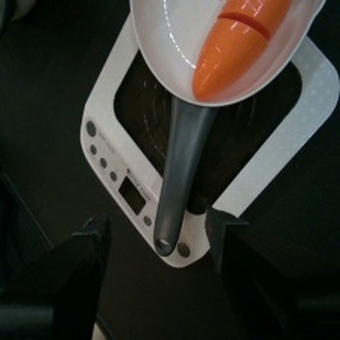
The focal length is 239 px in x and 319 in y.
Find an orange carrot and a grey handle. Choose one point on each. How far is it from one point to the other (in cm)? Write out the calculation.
Orange carrot: pixel (240, 47), depth ≈ 14.8 cm
Grey handle: pixel (185, 154), depth ≈ 17.9 cm
Offset in the image plane ≈ 5.5 cm
Depth offset = 17.9 − 14.8 = 3.1 cm
Distance = √(offset in the image plane² + depth offset²) = √(5.5² + 3.1²) = 6.3 cm
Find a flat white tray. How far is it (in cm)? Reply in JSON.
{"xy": [116, 145], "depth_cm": 23.7}
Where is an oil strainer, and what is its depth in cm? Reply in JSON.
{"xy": [179, 38], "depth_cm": 18.6}
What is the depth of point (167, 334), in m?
0.266
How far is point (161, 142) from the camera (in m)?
0.221
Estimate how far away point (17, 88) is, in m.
0.302
